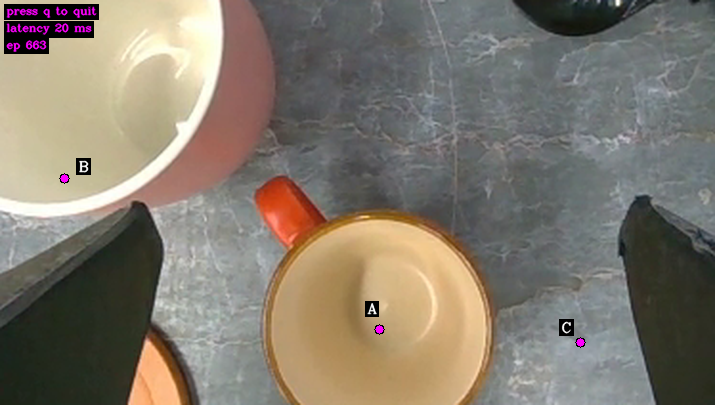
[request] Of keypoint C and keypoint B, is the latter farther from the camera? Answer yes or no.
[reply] no
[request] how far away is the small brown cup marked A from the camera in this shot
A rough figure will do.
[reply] 282 mm
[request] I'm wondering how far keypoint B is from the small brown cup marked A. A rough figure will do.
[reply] 115 mm
